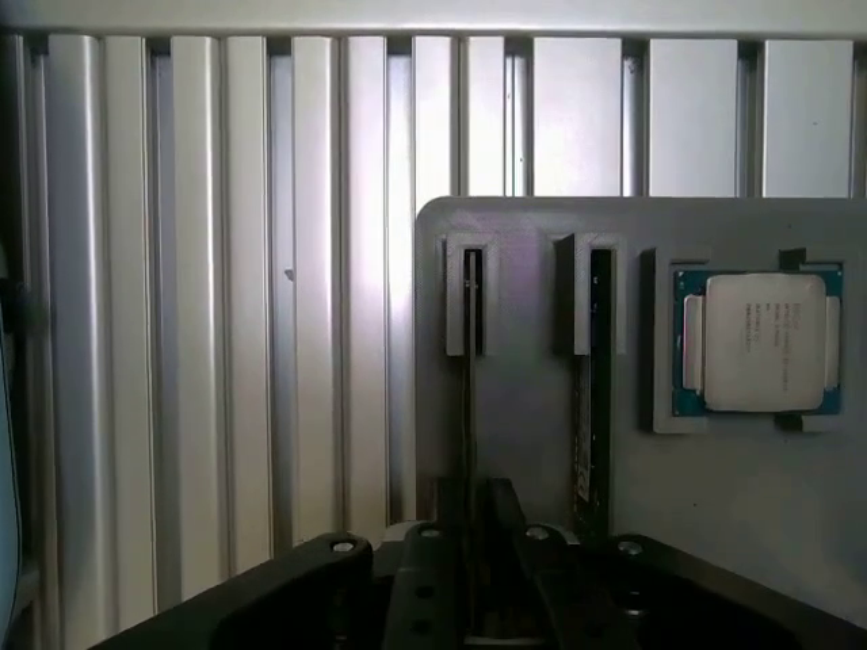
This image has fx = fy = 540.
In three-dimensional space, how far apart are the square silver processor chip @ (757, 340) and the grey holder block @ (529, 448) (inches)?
3.0 inches

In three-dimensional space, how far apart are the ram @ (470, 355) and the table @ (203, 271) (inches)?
3.8 inches

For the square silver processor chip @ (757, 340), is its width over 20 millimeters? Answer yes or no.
yes

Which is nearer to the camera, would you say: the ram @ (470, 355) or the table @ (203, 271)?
the ram

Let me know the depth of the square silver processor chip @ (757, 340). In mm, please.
161 millimeters

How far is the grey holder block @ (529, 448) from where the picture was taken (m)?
0.174 meters

